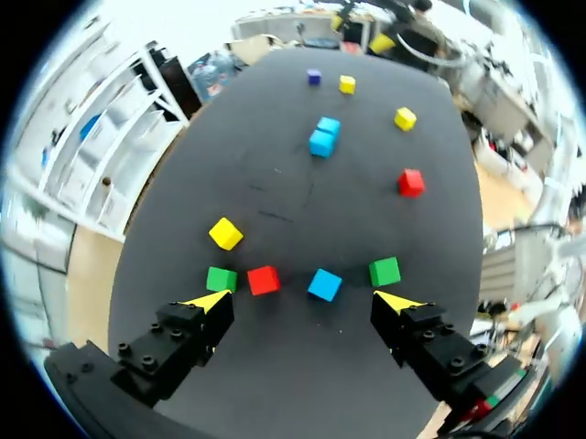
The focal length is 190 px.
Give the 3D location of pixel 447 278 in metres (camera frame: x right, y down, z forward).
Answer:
(0.219, 0.083, 0.221)

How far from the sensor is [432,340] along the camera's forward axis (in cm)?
5.1

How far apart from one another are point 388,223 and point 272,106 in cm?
33.8

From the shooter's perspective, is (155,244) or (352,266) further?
(155,244)

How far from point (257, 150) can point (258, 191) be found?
0.087 metres

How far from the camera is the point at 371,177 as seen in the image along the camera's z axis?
28.5cm

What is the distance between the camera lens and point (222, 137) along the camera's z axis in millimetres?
343

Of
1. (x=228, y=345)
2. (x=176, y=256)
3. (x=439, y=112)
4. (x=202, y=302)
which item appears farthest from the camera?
(x=439, y=112)

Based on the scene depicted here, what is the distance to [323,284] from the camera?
213 mm

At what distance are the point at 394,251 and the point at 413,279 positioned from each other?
49mm

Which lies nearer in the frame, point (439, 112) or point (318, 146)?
point (318, 146)

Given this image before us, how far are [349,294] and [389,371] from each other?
0.135 meters

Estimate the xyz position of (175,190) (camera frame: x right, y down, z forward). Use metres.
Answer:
(-0.242, -0.063, 0.308)

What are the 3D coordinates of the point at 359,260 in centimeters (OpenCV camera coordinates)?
(7.6, 4.8, 24.5)

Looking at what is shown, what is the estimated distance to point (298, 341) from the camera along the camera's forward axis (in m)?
0.214

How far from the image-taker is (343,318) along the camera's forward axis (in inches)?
8.67

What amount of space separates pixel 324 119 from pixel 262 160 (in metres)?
0.131

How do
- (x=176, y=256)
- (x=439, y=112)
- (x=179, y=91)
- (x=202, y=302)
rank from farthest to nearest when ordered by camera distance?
(x=179, y=91), (x=439, y=112), (x=176, y=256), (x=202, y=302)

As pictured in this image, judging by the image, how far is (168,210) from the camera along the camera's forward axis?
29.4cm

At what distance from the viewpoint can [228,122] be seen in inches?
14.15

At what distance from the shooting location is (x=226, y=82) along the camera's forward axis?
1.516 meters

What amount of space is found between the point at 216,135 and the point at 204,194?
144mm

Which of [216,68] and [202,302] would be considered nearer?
[202,302]
